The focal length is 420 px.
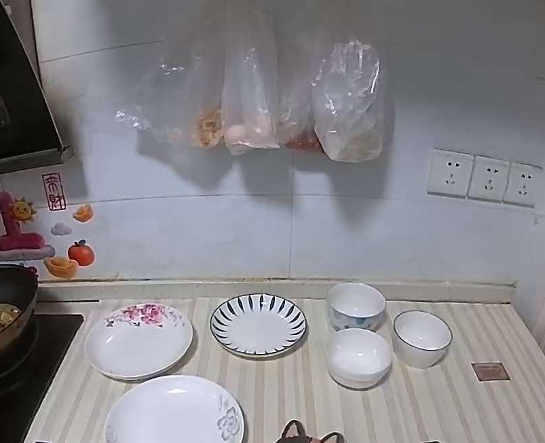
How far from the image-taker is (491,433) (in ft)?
1.868

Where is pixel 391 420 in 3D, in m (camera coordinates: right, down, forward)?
(0.200, 0.312, 0.602)

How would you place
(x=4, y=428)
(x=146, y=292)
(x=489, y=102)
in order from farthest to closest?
(x=146, y=292) > (x=489, y=102) > (x=4, y=428)

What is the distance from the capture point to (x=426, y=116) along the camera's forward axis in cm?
74.1

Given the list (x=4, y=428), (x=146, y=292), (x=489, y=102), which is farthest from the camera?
(x=146, y=292)

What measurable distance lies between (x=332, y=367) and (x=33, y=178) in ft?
2.298

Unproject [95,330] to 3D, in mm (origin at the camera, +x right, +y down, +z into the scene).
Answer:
(-351, 205, 752)

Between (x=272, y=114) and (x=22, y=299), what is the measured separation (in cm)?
57.9

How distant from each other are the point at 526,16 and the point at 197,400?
95.1cm

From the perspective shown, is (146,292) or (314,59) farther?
(146,292)

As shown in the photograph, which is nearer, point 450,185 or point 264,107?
point 264,107

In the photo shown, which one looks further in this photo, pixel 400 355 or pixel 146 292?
pixel 146 292

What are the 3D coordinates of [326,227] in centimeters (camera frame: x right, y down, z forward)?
(10.8, 1.1, 84.4)

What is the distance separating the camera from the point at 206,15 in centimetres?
62.1

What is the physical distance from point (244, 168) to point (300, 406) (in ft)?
1.441

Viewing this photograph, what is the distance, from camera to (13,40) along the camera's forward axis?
0.495 metres

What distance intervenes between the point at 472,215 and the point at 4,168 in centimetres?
93.8

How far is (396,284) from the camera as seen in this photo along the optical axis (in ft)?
2.943

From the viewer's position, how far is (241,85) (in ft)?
2.061

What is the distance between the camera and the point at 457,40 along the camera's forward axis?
67.2 centimetres

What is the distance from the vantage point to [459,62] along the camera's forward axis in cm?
69.1

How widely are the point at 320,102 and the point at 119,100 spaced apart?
0.365m

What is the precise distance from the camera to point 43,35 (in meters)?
0.642
